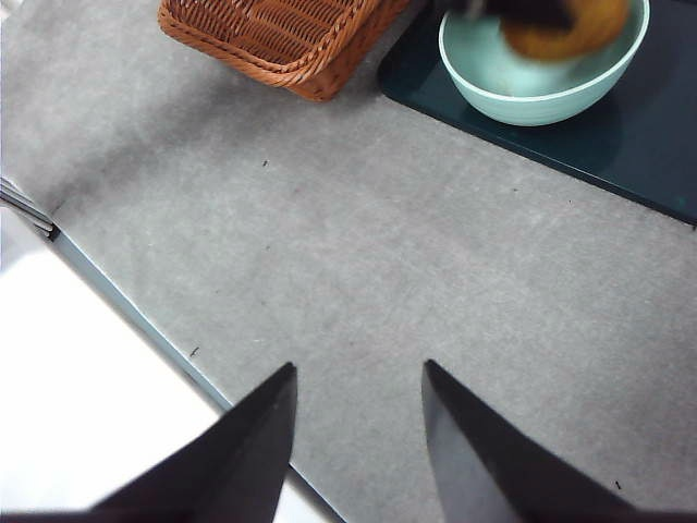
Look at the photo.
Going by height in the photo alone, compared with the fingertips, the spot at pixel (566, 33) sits higher.
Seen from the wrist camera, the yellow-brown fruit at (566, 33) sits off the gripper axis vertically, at 3.6 inches up.
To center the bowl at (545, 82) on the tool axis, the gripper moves 5.1 inches to the right and 2.5 inches up.
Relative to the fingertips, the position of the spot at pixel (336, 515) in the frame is lower.
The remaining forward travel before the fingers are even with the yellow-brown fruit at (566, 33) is 8.8 inches.
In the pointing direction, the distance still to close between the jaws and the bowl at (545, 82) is 10.3 inches.
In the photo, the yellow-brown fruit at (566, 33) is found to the right of the gripper.
